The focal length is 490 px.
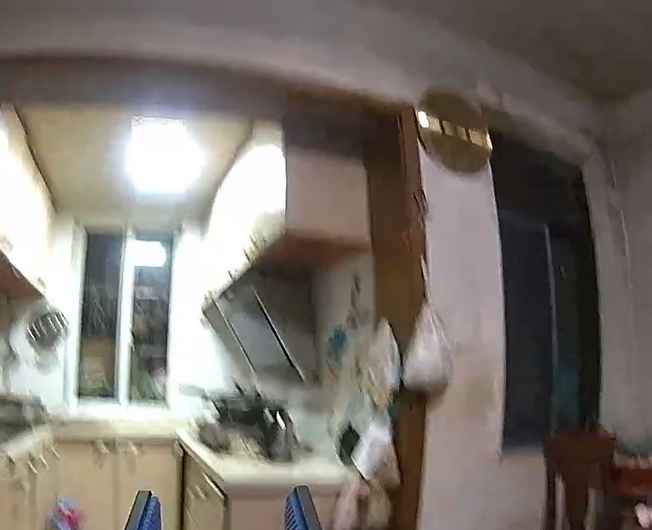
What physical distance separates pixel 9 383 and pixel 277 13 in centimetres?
282.7

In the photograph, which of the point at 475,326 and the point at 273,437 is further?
the point at 273,437

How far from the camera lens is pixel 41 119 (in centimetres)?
201.2

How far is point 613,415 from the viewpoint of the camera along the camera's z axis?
6.576 ft

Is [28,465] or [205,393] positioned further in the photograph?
[205,393]

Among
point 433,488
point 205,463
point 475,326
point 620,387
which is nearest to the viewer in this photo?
point 433,488

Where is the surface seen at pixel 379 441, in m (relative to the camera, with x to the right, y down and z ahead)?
(0.187, 0.559, 1.507)

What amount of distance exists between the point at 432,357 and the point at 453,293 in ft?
0.878

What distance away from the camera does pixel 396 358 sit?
1.557 meters

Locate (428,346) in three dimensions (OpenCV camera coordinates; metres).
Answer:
(0.322, 0.241, 1.481)

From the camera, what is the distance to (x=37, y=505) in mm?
1779

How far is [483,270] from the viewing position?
1710mm

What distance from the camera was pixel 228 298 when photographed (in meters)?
2.731

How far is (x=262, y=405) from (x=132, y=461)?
1146 millimetres

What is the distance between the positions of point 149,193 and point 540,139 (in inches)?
93.34

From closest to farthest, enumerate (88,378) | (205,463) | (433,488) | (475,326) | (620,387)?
1. (433,488)
2. (475,326)
3. (205,463)
4. (620,387)
5. (88,378)

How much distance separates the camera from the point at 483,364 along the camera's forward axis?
1625 millimetres

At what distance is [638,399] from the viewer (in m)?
1.981

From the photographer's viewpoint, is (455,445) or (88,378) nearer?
(455,445)

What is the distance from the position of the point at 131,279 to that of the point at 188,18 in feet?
7.737

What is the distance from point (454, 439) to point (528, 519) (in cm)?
55.5

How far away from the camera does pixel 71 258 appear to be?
3.193 meters

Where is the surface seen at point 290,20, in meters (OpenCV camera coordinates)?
(-0.081, -0.911, 1.641)
